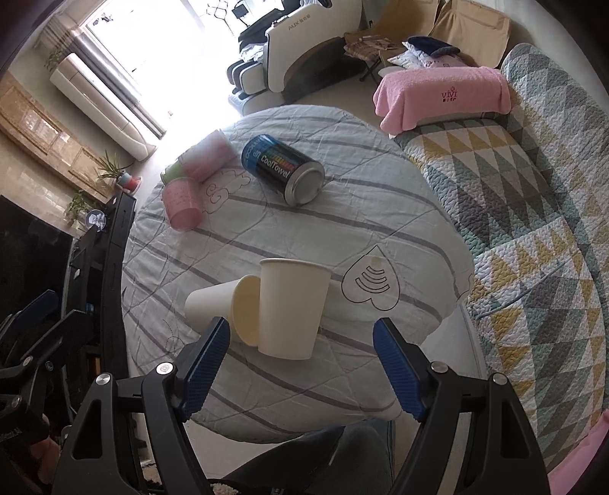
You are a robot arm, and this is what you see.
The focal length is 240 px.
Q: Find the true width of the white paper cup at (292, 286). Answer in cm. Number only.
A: 5.8
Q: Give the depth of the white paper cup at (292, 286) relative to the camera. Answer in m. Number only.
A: 0.206
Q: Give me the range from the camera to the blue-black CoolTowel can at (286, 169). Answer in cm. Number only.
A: 25.8
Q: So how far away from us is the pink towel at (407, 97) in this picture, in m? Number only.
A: 0.568
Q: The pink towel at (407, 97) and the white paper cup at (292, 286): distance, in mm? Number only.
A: 751
